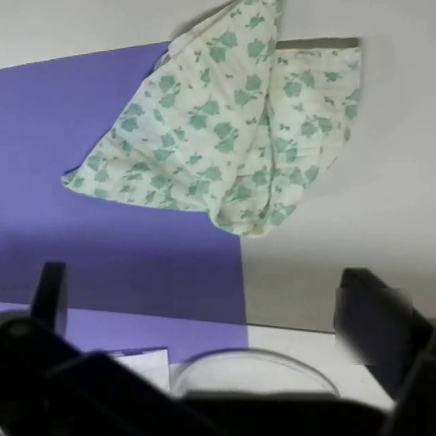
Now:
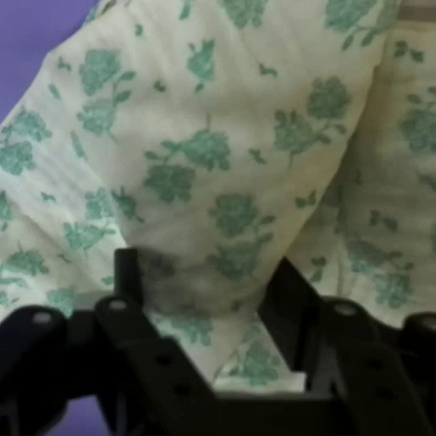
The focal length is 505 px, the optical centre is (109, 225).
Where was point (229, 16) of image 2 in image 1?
[213, 59]
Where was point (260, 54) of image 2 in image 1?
[225, 70]
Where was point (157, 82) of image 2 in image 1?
[189, 85]
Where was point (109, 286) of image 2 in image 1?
[174, 175]
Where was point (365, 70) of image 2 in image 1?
[266, 70]
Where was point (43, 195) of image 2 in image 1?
[142, 139]
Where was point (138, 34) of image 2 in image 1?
[180, 69]
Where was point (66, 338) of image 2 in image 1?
on the gripper
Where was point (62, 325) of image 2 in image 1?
on the gripper
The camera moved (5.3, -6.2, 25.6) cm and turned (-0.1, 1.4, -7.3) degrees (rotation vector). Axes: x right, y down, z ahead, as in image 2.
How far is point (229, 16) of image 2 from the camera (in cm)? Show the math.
Same point in image 1: (213, 59)
Lens distortion: small
With the camera's turn undone = (213, 59) rotated by (0.1, -1.4, 7.3) degrees = (220, 73)
Parallax in y = 73 - 16 = 57 px
Pixels from centre = 73 - 225 = -152 px
Depth = (focal length × move down - pixels from centre × move ahead) / parallax = (505 × (-6.2) - (-152) × 25.6) / 57 = (-3131 - (-3891.2)) / 57 = 760.2 / 57 = 13.3 cm
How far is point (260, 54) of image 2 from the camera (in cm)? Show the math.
Same point in image 1: (225, 70)
Lens distortion: small
With the camera's turn undone = (225, 70) rotated by (0.1, -1.4, 7.3) degrees = (231, 85)
Parallax in y = 85 - 54 = 31 px
Pixels from centre = 85 - 225 = -140 px
Depth = (focal length × move down - pixels from centre × move ahead) / parallax = (505 × (-6.2) - (-140) × 25.6) / 31 = (-3131 - (-3584)) / 31 = 453 / 31 = 14.6 cm
